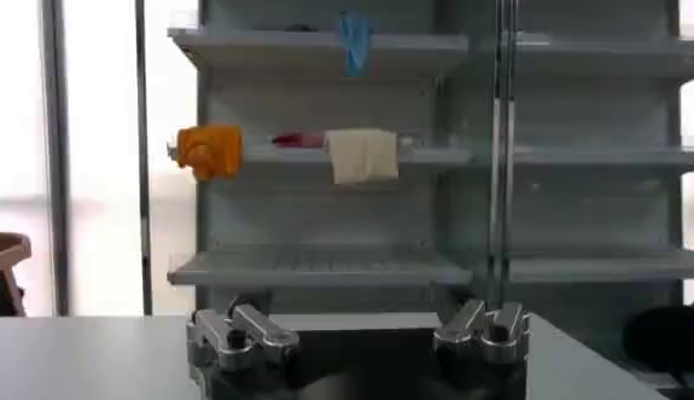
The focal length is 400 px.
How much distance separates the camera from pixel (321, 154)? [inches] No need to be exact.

46 in.

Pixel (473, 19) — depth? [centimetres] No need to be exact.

121 cm.

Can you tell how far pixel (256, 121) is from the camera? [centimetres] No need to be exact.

153 cm.

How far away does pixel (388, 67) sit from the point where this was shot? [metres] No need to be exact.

1.37 m.

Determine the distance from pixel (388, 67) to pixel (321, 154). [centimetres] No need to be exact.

43 cm.

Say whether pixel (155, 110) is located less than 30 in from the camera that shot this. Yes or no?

No.

